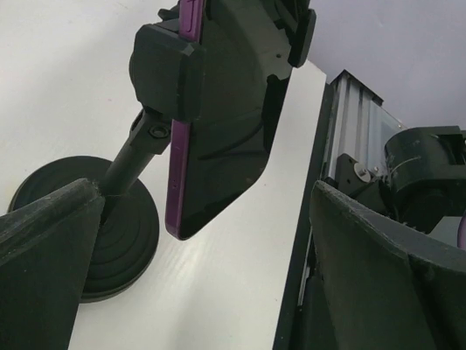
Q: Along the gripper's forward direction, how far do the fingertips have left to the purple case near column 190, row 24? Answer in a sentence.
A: The axial distance from the jaws to the purple case near column 190, row 24 is 1.4 cm.
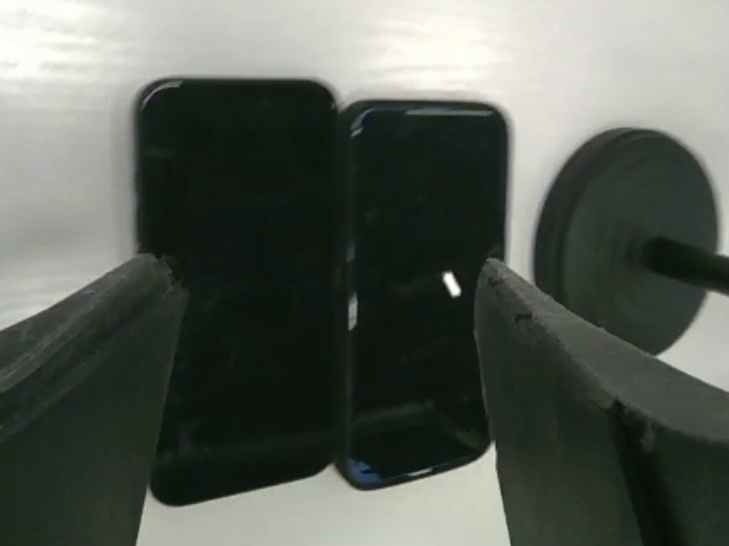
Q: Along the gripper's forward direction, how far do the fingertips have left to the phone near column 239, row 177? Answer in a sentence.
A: The axial distance from the jaws to the phone near column 239, row 177 is 7.6 cm.
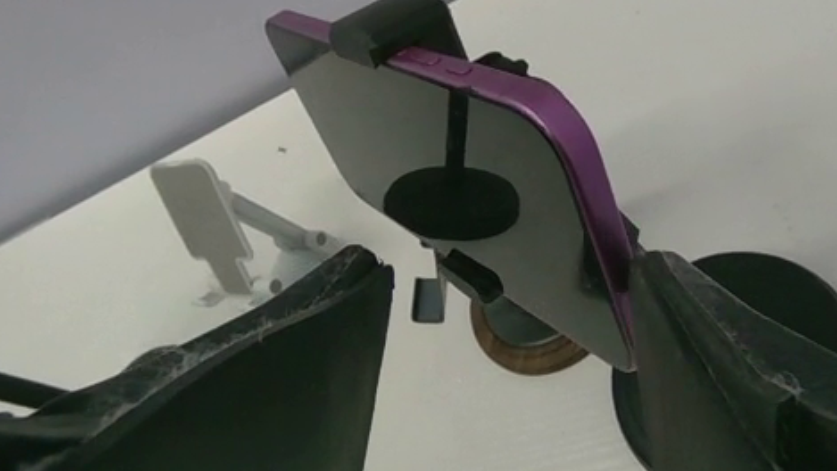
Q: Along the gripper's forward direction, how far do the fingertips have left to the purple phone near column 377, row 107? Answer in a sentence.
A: The axial distance from the jaws to the purple phone near column 377, row 107 is 5.0 cm.
